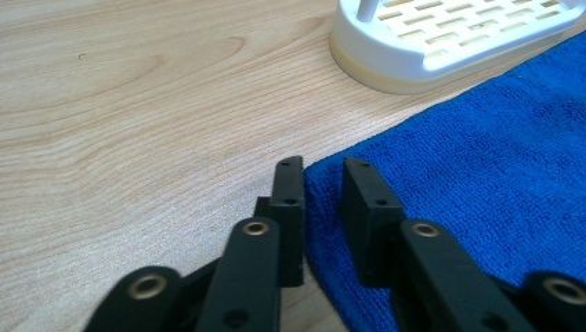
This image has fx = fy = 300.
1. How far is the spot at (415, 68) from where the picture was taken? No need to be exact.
14 centimetres.
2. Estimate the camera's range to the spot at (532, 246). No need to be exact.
11 centimetres.
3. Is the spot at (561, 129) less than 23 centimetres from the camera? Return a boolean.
True
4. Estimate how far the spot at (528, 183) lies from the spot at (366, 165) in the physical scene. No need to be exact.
8 centimetres.
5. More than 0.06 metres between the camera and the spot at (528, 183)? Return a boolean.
True
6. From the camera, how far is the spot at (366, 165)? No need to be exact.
9 centimetres.
